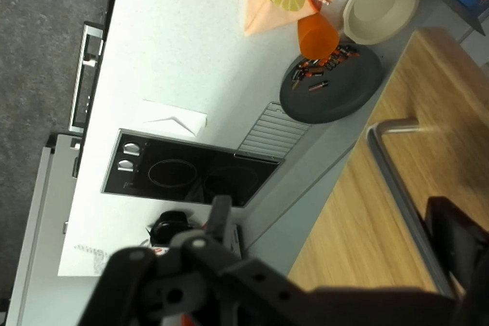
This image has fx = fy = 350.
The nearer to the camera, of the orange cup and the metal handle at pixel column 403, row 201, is the metal handle.
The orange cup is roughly 7.8 centimetres across.
